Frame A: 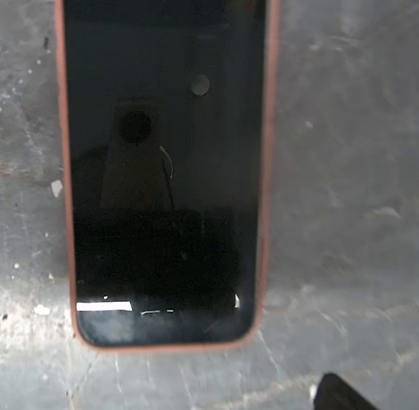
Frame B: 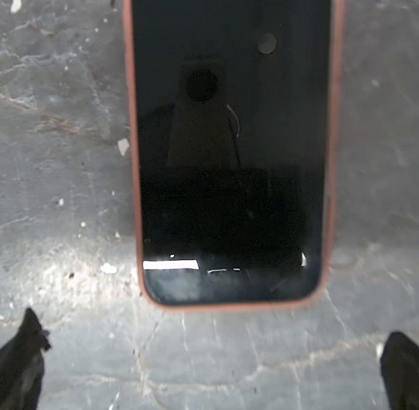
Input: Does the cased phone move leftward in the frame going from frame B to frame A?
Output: yes
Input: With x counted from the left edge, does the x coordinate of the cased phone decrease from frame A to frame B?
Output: no
